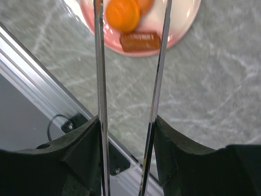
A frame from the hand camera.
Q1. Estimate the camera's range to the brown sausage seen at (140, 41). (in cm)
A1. Close to 28.8 cm.

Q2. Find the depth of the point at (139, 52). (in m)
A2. It's roughly 0.300 m from the lens.

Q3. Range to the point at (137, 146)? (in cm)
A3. The point at (137, 146) sits about 40.8 cm away.

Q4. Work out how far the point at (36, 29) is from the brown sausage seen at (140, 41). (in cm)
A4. I'd say 21.3 cm.

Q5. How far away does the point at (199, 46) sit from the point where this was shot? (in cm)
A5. 30.0 cm, roughly.

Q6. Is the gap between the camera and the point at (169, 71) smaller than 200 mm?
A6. No.

